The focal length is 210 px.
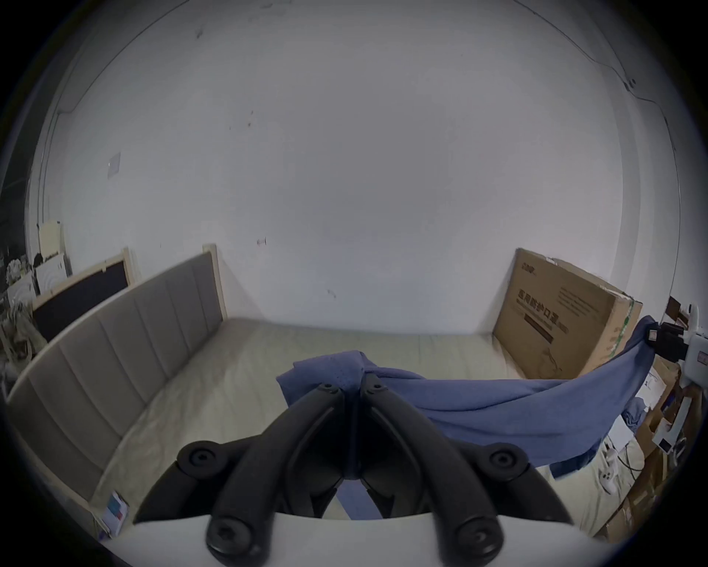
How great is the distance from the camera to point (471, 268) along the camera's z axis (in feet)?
2.992

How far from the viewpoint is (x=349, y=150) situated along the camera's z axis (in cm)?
74.0

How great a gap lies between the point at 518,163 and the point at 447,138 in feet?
1.308

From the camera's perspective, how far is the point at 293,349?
2.716 feet

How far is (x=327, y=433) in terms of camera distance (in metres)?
0.072

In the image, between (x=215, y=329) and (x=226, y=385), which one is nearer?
(x=226, y=385)

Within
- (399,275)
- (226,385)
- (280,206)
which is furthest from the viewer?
(399,275)

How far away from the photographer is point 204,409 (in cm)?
47.0

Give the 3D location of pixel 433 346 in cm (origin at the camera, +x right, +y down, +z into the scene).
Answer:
(36.6, 28.7, 90.6)

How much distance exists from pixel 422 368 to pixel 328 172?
34.46 inches

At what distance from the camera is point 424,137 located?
0.704 meters

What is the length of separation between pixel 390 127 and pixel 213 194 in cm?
85.5

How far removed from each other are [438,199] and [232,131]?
97.9 centimetres

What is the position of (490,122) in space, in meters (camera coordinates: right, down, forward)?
(0.629, -0.747, 0.638)

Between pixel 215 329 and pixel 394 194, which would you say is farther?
pixel 215 329

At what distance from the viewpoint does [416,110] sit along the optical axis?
25.89 inches

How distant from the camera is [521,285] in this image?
0.829 m

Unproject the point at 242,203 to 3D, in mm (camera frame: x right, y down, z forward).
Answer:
(-508, -364, 818)

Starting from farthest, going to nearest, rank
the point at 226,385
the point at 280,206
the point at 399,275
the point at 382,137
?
1. the point at 399,275
2. the point at 280,206
3. the point at 382,137
4. the point at 226,385

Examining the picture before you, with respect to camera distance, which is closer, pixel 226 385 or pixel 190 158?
pixel 226 385

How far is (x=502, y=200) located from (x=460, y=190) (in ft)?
0.779

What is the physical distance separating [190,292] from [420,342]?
1.044 m

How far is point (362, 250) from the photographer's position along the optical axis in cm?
89.6
